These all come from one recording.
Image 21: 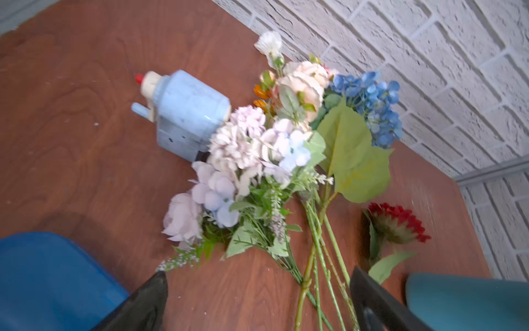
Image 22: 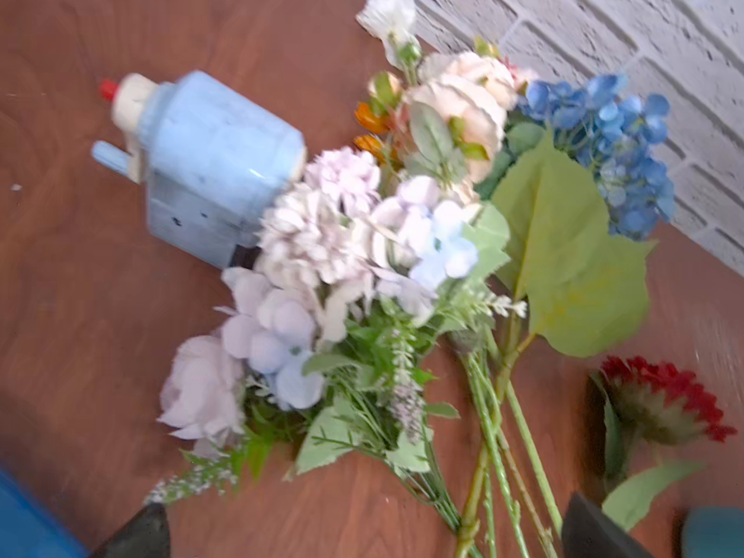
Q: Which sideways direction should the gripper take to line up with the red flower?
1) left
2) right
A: 2
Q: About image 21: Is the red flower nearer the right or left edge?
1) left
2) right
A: 2
